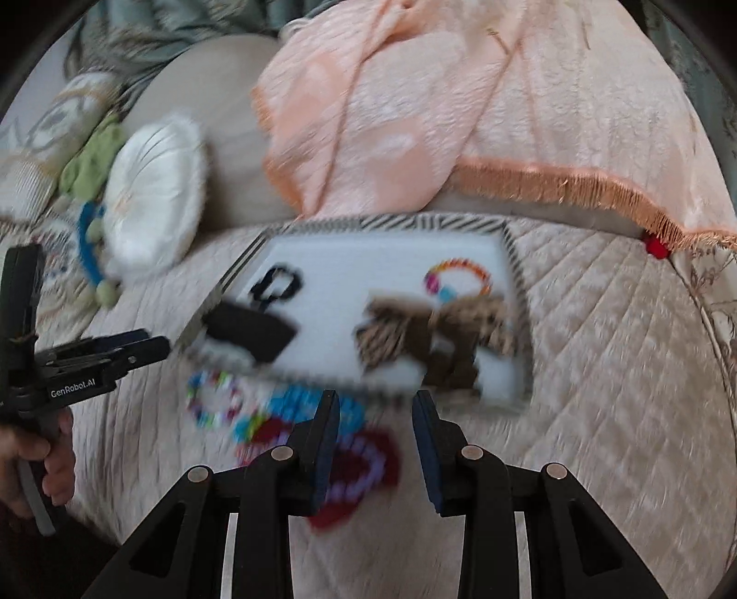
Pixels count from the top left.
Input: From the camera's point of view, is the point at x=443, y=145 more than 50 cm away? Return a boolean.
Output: False
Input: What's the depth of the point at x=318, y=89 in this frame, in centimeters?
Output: I'd estimate 31.2 cm.
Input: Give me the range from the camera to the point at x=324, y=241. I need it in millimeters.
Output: The depth is 376 mm.
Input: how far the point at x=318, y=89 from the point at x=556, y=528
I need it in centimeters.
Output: About 50.3 cm.
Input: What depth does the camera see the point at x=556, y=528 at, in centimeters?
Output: It's about 4.4 cm away.
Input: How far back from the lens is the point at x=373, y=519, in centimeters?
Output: Around 15.2 cm.
